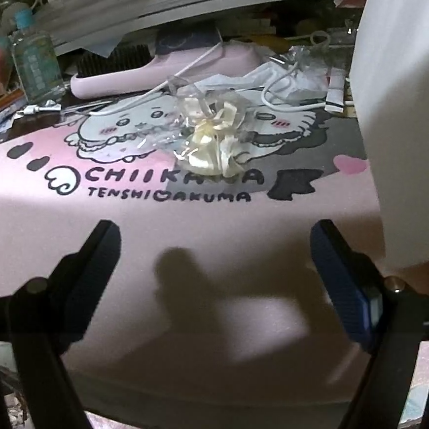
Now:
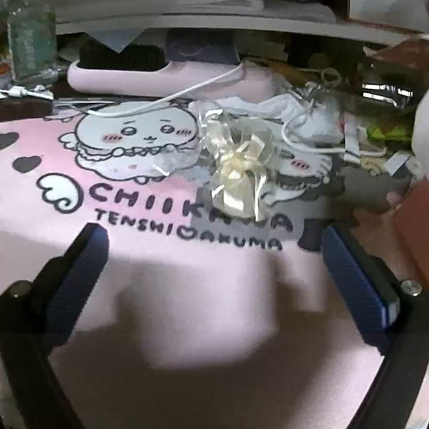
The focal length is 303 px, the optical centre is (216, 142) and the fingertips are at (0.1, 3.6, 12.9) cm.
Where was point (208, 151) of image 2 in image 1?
[186, 125]
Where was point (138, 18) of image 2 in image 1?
[121, 25]
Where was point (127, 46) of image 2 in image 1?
[113, 51]
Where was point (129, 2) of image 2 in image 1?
[112, 13]
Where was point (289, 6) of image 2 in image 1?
out of view
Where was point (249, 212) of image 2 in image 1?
[214, 169]
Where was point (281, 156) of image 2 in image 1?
[259, 118]
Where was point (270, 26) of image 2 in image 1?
[238, 3]
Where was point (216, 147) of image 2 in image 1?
[191, 119]
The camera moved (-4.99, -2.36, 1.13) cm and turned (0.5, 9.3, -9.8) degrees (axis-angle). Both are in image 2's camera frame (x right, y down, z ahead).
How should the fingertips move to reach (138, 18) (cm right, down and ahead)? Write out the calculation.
Same point in image 1: (121, 25)
Lens distortion: large, but it mostly cancels out here
Without the rotation = (121, 25) rotated by (-0.5, -9.3, 9.8) degrees = (87, 1)
Disparity in x = 87 - 138 = -51 px
Pixels from centre = 87 - 216 = -129 px
Depth = (focal length * move right - pixels from centre * move ahead) / disparity = (303 * (-4.99) - (-129) * 1.13) / (-51) = (-1511.97 - (-145.77)) / (-51) = -1366.2 / (-51) = 26.8 cm
Right of the camera: about -7.5 cm
Down from the camera: about -11.9 cm
Offset = (right, down, depth) - fingertips = (-7.5, -11.9, 26.8) - (0.1, 3.6, 12.9) = (-7.6, -15.5, 13.9) cm
Between the fingers? no
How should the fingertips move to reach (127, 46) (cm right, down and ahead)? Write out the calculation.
Same point in image 1: (113, 51)
Lens distortion: large, but it mostly cancels out here
Without the rotation = (113, 51) rotated by (-0.5, -9.3, 9.8) degrees = (74, 26)
Disparity in x = 74 - 127 = -53 px
Pixels from centre = 74 - 216 = -142 px
Depth = (focal length * move right - pixels from centre * move ahead) / disparity = (303 * (-4.99) - (-142) * 1.13) / (-53) = (-1511.97 - (-160.46)) / (-53) = -1351.51 / (-53) = 25.5 cm
Right of the camera: about -8.0 cm
Down from the camera: about -8.7 cm
Offset = (right, down, depth) - fingertips = (-8.0, -8.7, 25.5) - (0.1, 3.6, 12.9) = (-8.1, -12.3, 12.6) cm
Between the fingers? no
